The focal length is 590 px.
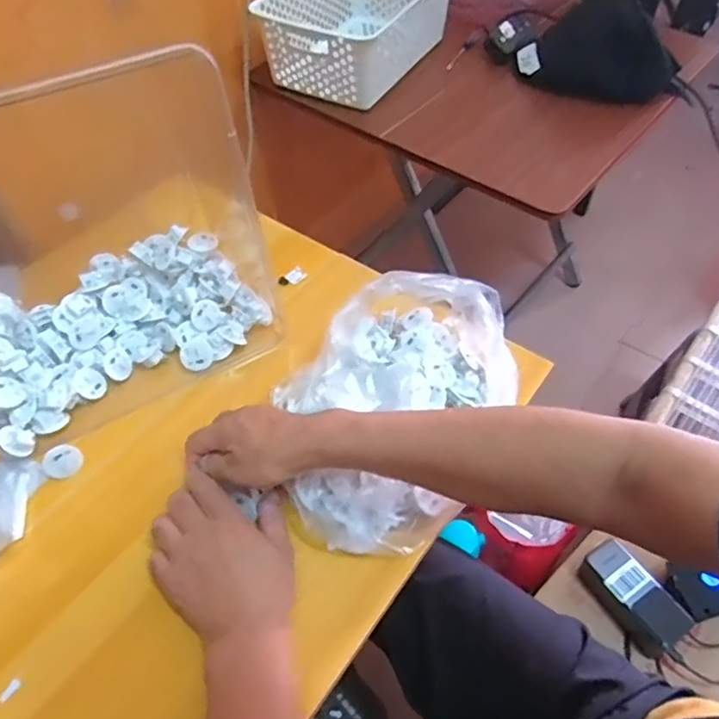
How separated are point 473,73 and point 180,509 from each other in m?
0.79

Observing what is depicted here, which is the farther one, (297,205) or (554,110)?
(297,205)

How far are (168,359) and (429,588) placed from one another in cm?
36.7

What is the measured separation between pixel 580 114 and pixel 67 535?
886 millimetres

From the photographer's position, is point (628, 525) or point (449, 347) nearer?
point (628, 525)

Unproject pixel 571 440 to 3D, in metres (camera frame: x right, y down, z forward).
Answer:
(0.135, 0.052, 0.366)

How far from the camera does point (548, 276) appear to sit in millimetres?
1365

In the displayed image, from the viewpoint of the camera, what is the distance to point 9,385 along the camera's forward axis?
57.1cm

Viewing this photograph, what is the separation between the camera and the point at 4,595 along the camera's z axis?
487 millimetres

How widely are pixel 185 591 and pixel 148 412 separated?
0.697ft

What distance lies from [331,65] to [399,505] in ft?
2.07

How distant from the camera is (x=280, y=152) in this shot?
111.7 cm

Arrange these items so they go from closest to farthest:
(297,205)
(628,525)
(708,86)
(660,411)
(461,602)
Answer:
1. (628,525)
2. (461,602)
3. (660,411)
4. (297,205)
5. (708,86)

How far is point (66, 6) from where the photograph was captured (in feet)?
2.39

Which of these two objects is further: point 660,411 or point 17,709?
point 660,411

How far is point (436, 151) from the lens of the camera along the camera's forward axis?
1006mm

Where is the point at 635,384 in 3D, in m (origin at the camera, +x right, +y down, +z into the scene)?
(0.576, 0.052, 1.199)

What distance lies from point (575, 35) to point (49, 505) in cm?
92.1

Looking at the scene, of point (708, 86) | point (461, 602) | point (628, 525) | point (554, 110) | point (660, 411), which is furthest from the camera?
point (708, 86)

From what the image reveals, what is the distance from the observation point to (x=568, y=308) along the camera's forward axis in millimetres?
1392

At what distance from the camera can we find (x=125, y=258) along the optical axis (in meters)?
0.65

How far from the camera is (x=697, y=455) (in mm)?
328

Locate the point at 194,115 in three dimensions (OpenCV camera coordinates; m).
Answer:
(-0.206, -0.304, 0.750)
